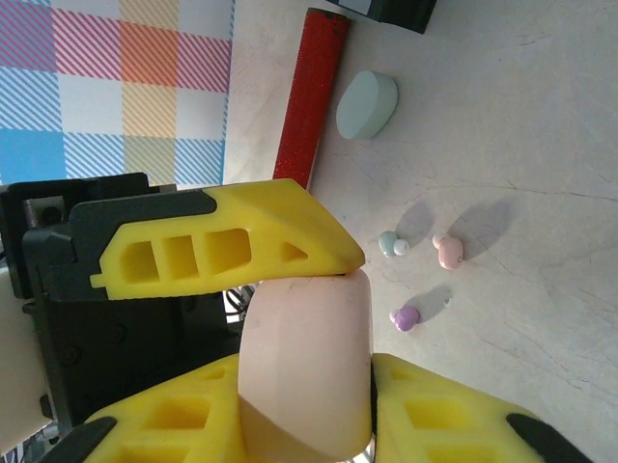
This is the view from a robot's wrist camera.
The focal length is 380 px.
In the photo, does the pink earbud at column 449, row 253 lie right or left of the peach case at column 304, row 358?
right
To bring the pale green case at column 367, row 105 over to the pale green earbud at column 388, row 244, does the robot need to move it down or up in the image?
down
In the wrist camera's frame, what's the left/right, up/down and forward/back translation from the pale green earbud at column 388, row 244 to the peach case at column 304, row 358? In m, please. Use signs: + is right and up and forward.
-0.067, -0.015, -0.227
